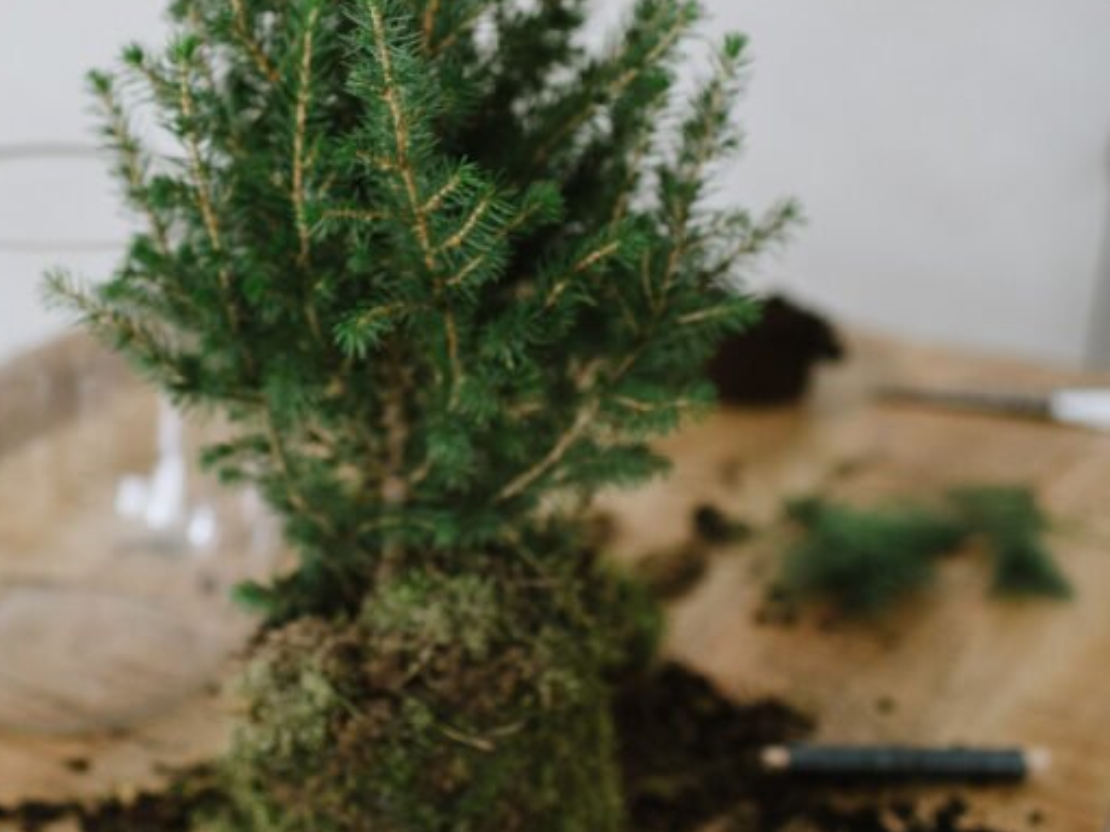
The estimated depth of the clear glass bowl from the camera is 1034 millimeters.
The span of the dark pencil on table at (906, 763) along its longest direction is 89 millimeters.
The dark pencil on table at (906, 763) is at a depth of 1010 millimeters.
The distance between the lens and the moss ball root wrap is 895 millimeters.
